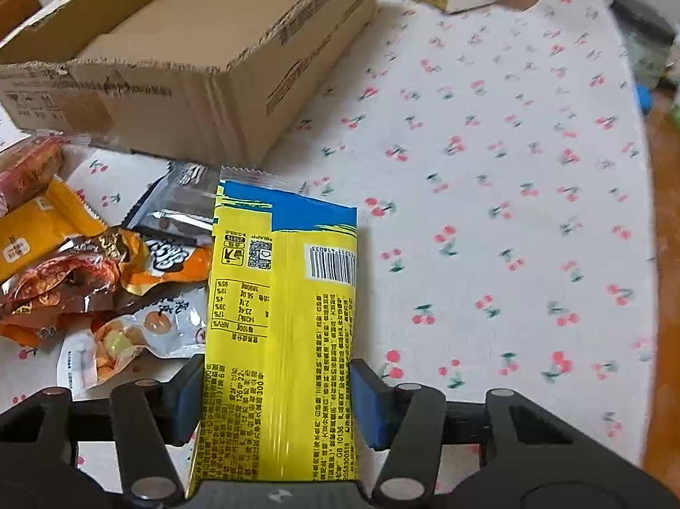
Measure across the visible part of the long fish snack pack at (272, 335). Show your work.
Actual span ~ 4.9 cm
Edge pixels: (207, 335), (351, 335)
Span in pixels = 351 - 207 = 144 px
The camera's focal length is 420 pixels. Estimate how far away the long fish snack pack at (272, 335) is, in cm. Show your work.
Depth = focal length * actual span / span in pixels = 420 * 4.9 / 144 = 14.3 cm
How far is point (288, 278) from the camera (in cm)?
15.1
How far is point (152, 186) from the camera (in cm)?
24.2
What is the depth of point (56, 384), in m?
0.196
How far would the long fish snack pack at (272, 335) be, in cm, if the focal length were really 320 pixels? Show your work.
Depth = focal length * actual span / span in pixels = 320 * 4.9 / 144 = 10.9 cm
